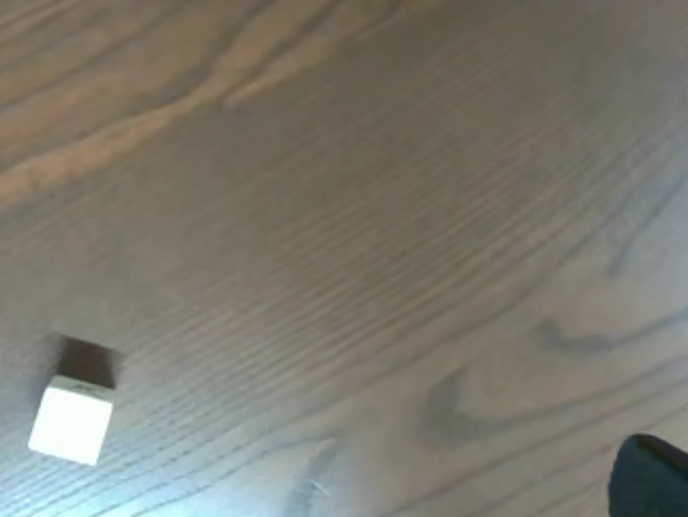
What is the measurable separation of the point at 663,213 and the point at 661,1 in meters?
0.12

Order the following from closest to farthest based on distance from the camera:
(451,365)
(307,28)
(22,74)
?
(22,74) → (307,28) → (451,365)

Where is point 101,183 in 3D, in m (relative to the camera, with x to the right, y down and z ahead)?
(-0.120, -0.037, 0.334)

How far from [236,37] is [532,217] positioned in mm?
187

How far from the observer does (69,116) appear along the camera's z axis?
12.94 inches

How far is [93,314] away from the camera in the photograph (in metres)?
0.33

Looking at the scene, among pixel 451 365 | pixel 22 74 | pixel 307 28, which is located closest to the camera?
pixel 22 74

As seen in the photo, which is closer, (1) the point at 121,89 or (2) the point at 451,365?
(1) the point at 121,89

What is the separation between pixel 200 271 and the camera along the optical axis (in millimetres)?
348

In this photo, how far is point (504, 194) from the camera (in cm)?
39.0

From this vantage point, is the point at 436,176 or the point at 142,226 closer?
the point at 142,226

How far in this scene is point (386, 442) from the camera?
1.232ft

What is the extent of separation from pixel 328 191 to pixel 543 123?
0.13 m

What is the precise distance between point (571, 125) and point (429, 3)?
0.341 feet

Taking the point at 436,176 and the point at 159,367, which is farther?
the point at 436,176

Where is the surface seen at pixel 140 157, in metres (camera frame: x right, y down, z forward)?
(-0.102, -0.051, 0.338)

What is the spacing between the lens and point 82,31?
32.9cm

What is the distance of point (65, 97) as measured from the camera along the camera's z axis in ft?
1.08

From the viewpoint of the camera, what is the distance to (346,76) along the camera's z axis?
1.199ft

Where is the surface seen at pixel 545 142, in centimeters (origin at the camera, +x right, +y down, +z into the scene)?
(10.9, -6.4, 39.6)

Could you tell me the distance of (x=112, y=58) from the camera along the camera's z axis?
334mm

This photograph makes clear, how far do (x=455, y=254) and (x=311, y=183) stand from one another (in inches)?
3.43

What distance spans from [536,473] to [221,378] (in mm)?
182
